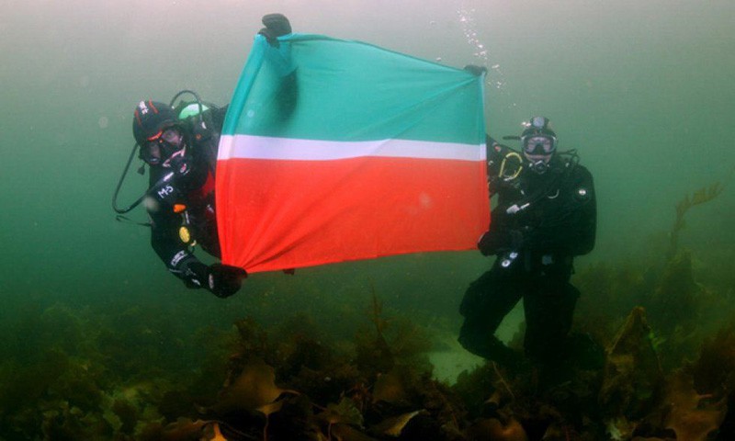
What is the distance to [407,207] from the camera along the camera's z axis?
11.7 ft

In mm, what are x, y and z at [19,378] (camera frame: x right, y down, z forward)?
(-4515, 2046, 5398)

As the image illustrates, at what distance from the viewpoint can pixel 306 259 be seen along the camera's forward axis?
123 inches

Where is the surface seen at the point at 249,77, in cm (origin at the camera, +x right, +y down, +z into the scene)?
(-85, -103, 299)

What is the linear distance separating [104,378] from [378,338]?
4.33 m

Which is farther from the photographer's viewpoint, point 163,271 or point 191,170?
point 163,271

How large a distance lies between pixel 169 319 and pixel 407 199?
858cm

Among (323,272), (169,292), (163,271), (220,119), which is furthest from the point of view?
(163,271)

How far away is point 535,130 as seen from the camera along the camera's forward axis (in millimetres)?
4375

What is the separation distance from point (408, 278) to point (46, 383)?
783cm

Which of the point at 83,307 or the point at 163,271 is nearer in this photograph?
the point at 83,307

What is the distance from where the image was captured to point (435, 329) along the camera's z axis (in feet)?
29.2

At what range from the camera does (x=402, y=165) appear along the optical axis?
3.71m

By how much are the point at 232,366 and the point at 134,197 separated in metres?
84.0

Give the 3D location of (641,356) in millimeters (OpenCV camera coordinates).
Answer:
(1972, 981, 2990)

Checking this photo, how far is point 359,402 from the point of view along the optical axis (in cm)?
255

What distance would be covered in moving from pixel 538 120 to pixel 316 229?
2.79 meters

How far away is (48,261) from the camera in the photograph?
46.4 m

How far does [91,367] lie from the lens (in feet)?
18.3

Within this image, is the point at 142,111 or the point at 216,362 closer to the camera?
the point at 142,111

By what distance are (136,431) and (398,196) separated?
3.07 m

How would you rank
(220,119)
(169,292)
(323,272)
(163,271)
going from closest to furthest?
1. (220,119)
2. (323,272)
3. (169,292)
4. (163,271)

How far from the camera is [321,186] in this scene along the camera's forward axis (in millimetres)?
3285
